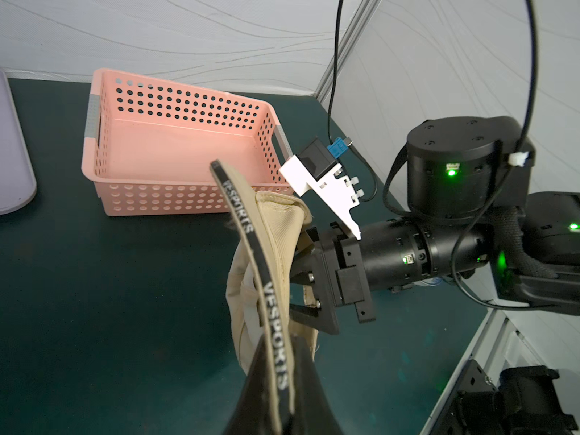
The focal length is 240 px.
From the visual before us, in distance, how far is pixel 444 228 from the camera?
19.9 cm

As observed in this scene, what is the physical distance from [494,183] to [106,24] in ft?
1.908

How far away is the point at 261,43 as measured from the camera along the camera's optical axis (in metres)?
0.581

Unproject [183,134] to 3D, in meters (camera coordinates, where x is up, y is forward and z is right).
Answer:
(0.147, 0.452, -0.201)

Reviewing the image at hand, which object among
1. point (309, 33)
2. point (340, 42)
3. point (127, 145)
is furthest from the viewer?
point (340, 42)

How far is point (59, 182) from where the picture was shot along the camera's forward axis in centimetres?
31.8

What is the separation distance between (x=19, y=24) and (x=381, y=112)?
755mm

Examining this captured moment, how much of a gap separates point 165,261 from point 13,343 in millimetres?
149

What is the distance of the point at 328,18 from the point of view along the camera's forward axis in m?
0.626

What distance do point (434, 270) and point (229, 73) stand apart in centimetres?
60.6

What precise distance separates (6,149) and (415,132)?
0.483 metres

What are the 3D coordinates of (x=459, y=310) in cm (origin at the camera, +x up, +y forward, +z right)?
(-18.5, 53.8, 36.2)

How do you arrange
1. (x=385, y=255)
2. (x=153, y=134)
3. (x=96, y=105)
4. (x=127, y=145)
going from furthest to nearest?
(x=153, y=134), (x=127, y=145), (x=96, y=105), (x=385, y=255)

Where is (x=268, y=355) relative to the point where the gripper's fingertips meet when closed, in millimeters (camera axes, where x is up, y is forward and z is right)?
(14, -32, -3)

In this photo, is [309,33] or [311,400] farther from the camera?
[309,33]

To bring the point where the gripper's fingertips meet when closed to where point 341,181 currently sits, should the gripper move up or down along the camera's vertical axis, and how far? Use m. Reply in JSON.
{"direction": "up", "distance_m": 0.076}

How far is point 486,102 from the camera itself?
531 millimetres

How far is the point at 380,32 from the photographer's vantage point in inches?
25.80

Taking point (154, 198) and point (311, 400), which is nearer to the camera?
point (311, 400)

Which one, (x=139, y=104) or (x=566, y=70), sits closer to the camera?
(x=139, y=104)

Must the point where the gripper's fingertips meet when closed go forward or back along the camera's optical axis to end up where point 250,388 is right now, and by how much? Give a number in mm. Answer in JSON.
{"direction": "back", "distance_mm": 29}

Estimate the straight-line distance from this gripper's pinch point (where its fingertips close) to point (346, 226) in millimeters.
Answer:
123

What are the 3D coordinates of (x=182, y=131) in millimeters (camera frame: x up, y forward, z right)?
(154, 455, -204)

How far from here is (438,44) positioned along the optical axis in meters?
0.568

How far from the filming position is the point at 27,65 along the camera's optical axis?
1.249ft

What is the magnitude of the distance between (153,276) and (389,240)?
284mm

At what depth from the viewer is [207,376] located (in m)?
0.284
